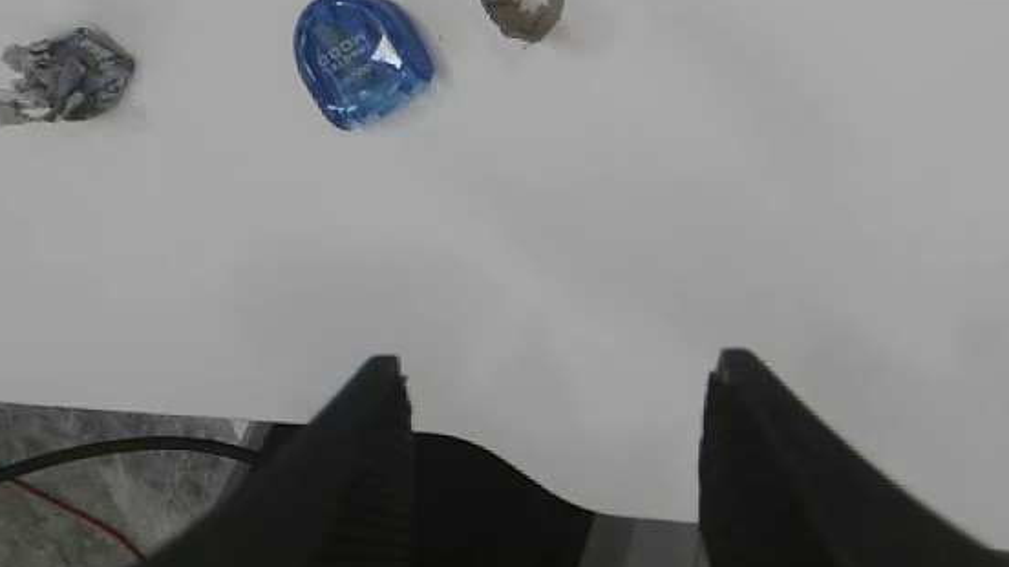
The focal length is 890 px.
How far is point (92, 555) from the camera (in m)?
1.367
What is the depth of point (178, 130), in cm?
31.1
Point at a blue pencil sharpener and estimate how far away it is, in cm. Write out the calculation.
Position in the image: (362, 59)
Opposite edges: (305, 85), (410, 22)
Apparent size = sqrt((410 - 305)^2 + (85 - 22)^2) = 122 px
Actual size ≈ 3.8 cm
Distance from the camera = focal length * actual size / apparent size = 890 * 3.8 / 122 = 27.7 cm
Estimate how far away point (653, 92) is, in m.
0.277
